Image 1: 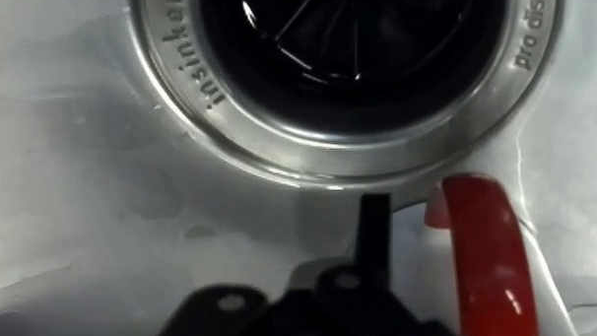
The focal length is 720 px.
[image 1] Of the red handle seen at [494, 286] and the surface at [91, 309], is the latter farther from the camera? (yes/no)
Yes.

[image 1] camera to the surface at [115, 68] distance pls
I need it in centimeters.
Roughly 21.4 cm from the viewpoint.

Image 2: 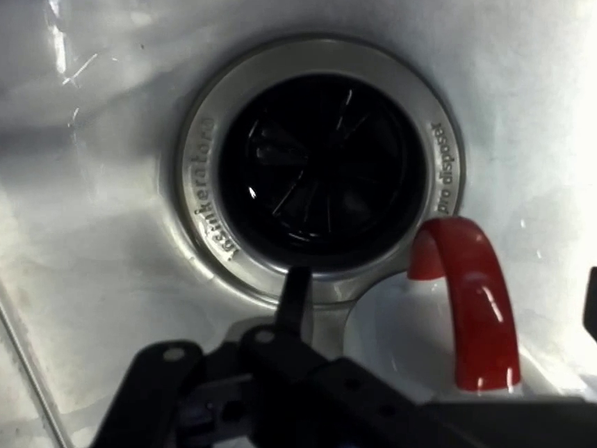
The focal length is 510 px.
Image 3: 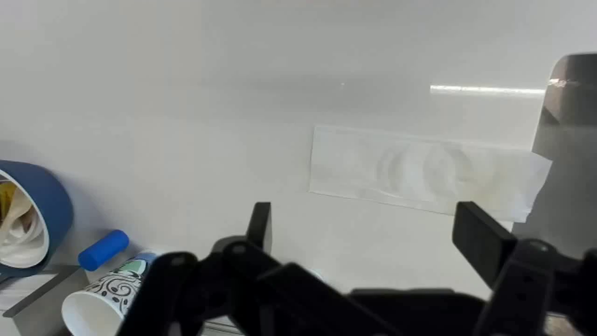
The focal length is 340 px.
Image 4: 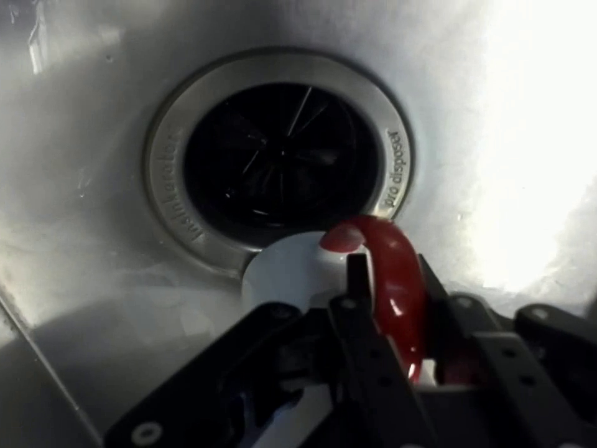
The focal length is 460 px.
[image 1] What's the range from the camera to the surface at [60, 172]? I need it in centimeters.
About 23.8 cm from the camera.

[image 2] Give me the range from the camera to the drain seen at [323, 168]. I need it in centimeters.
Close to 22.7 cm.

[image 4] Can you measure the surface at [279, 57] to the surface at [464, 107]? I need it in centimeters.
I get 7.7 cm.

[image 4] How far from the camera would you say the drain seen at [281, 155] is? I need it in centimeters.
About 21.6 cm.

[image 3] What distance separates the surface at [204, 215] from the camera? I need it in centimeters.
The depth is 48.3 cm.

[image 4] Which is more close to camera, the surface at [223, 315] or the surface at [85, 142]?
The closer one is the surface at [85, 142].

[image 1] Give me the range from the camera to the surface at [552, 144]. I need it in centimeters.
That's 22.2 cm.

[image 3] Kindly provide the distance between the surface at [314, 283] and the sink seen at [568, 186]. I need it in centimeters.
Roughly 39.2 cm in a straight line.

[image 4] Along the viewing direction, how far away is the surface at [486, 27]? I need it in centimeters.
About 16.4 cm from the camera.

